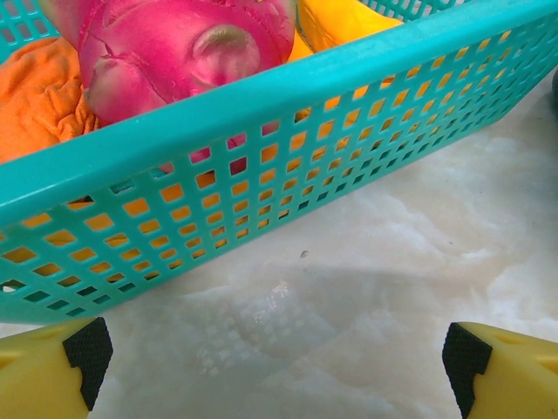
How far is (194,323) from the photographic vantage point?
0.499 ft

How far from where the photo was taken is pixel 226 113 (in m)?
0.07

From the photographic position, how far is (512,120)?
22.2cm

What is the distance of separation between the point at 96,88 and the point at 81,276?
0.248 ft

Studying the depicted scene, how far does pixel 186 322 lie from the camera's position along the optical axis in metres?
0.15

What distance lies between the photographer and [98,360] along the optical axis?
0.09 m

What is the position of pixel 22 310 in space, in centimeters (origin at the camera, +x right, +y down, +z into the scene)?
(-8.5, 3.3, 11.4)

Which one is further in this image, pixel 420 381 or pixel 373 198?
pixel 373 198

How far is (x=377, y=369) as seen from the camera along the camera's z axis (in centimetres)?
13.6

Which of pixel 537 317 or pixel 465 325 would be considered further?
pixel 537 317

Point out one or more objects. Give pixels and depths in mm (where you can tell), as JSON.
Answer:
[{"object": "bench", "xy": [392, 263], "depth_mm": 165}, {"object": "mesh basket", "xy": [262, 167]}]

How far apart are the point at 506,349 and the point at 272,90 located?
7.5 cm

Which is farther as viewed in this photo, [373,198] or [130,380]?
[373,198]

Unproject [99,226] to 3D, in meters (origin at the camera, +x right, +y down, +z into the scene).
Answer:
(-0.049, 0.004, 0.097)

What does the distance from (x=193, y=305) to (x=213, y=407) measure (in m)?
0.04

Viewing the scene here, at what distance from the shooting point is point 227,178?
106mm

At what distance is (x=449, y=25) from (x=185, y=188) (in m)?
0.08

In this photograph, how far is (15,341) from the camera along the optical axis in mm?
75
